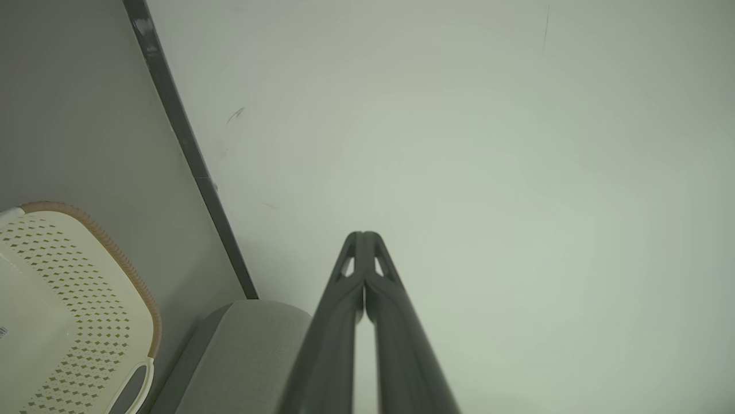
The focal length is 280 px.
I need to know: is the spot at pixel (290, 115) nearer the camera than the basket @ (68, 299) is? No.
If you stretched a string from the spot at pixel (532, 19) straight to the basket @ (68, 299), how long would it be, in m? Close to 0.827 m.
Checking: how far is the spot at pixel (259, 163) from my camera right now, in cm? About 63.0 cm.
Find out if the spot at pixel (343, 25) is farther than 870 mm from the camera No.
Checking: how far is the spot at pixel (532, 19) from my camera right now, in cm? Maybe 43.7 cm.
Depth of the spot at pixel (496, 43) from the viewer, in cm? It's 45.9 cm away.
